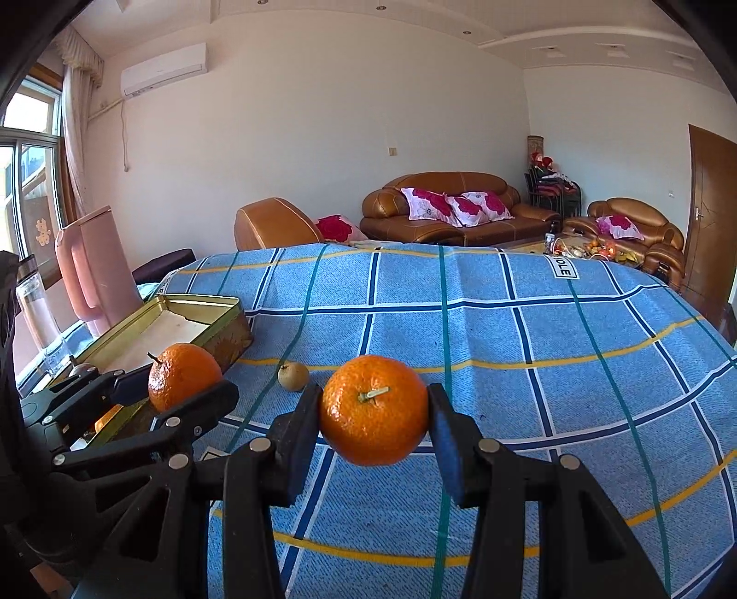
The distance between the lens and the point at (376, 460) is 9.3 cm.
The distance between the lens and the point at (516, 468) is 6.0 cm.
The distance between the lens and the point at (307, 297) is 32.8 cm.
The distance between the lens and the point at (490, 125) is 280.8 cm.
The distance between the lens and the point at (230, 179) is 197.7 cm.
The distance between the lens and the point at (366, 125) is 228.0 cm.
